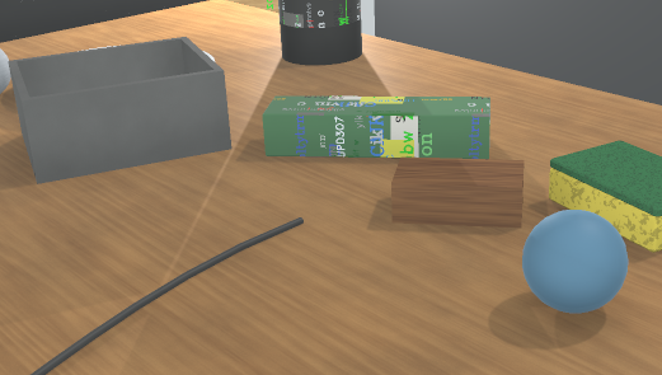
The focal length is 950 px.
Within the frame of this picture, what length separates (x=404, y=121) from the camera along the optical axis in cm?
73.8

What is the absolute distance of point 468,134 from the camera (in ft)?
2.408

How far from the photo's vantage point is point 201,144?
30.61 inches

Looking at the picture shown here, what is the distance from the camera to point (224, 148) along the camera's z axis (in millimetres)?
786

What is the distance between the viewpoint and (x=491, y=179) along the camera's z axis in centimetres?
62.9

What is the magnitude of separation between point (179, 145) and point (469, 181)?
0.258m

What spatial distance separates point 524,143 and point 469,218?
0.534 ft

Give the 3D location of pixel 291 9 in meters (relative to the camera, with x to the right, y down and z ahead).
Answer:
(-0.041, -0.185, 0.994)

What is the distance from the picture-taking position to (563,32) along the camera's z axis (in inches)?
50.07

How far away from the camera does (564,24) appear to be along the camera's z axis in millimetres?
1267

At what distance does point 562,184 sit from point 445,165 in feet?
0.264

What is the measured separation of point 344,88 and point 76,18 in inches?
18.13

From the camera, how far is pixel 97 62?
844 millimetres

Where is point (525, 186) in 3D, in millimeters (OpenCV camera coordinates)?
(141, -1, 689)

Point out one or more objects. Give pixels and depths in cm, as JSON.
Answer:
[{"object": "box", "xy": [378, 126], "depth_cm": 74.4}, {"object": "ball", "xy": [574, 261], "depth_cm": 49.3}, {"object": "sponge", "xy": [641, 193], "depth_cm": 59.2}]
